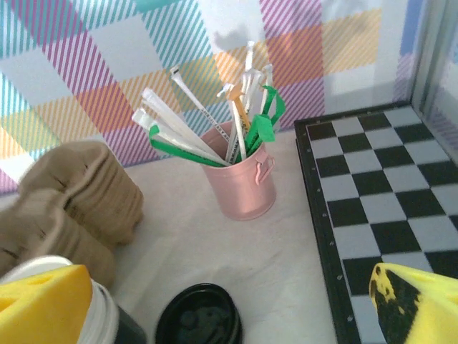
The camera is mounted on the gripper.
- Using the black-and-white chessboard at 381,178 as the anchor, say whether the black lid is right or left of it in the image.
- Left
- Picture-wise, does getting the black-and-white chessboard at 381,178 to the black lid require moving it down or up?
- Down
